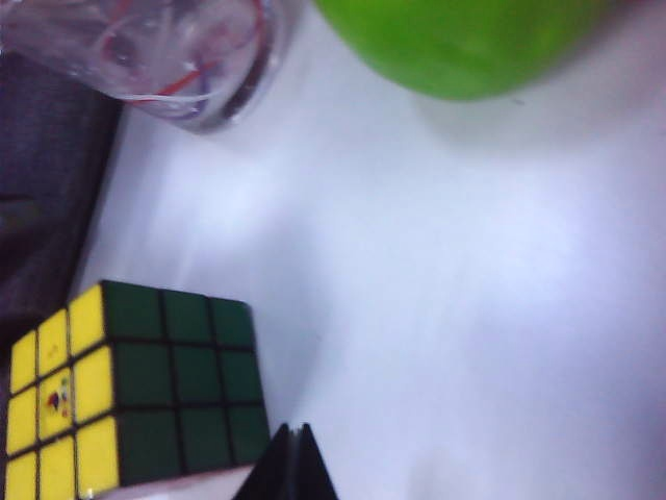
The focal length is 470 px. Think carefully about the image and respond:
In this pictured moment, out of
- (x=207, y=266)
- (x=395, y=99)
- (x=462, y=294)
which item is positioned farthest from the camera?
(x=207, y=266)

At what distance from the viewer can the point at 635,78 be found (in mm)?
127

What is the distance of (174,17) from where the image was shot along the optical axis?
0.169 meters

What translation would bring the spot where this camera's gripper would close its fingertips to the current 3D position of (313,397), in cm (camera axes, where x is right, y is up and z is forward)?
(0.0, -1.4, 6.6)

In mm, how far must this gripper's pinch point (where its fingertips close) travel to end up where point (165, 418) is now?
60

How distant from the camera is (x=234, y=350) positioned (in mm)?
171

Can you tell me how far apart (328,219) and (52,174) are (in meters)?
0.178

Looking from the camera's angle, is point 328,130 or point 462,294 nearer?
point 462,294

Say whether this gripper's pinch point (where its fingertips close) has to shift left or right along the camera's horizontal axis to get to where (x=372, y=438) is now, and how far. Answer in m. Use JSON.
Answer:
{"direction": "right", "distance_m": 0.019}

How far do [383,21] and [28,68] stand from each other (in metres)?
0.303

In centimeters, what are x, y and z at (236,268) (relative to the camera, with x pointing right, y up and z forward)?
(-4.3, -0.8, 19.7)

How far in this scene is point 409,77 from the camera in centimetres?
12.2

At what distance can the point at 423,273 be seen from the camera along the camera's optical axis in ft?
0.490

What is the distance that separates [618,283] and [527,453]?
1.93 inches

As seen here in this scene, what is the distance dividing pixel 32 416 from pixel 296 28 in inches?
7.05

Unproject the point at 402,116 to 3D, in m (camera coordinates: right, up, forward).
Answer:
(0.022, 0.047, 0.167)

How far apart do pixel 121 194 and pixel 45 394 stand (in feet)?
0.444

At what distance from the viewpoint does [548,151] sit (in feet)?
0.445

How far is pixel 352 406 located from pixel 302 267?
0.054 metres

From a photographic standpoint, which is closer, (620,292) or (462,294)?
(620,292)

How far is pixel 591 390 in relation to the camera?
11.7 cm

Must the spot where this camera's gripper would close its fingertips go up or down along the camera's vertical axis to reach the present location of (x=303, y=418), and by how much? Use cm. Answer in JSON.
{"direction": "down", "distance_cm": 2.1}

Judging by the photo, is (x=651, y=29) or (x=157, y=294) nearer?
(x=651, y=29)

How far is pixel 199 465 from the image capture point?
13.9 cm

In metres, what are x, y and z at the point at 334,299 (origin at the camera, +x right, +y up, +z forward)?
(-0.002, -0.018, 0.166)

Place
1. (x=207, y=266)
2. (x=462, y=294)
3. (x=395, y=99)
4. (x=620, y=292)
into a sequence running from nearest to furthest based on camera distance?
(x=620, y=292), (x=462, y=294), (x=395, y=99), (x=207, y=266)

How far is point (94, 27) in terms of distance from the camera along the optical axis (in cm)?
15.7
